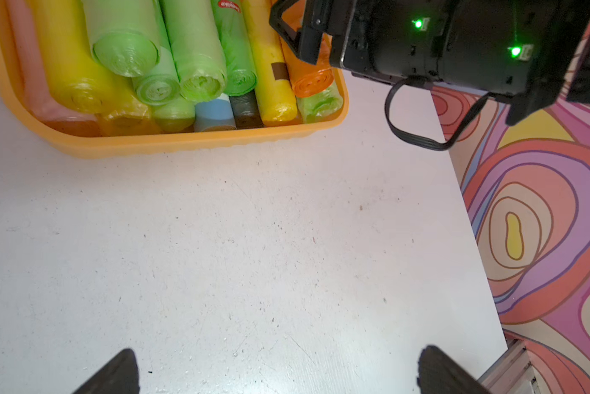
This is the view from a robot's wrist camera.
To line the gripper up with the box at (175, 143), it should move 9 cm left and 2 cm up.
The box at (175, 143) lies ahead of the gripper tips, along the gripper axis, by 18 cm.
